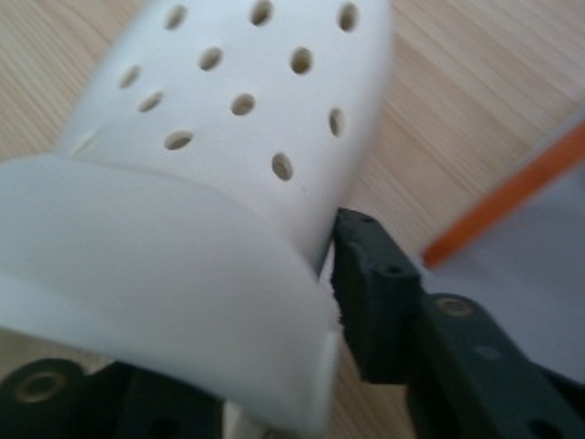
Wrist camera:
How much distance separates the camera from the spot at (445, 213)? Use a full sentence.
The z-distance from the camera to the spot at (445, 213) is 17.0 cm.
I wonder if the spot at (381, 326) is further away from the camera than the spot at (472, 46).
No
For this image, determine the depth of the spot at (414, 145). Use a full sentence.
The distance from the camera to the spot at (414, 145) is 17.8 cm.
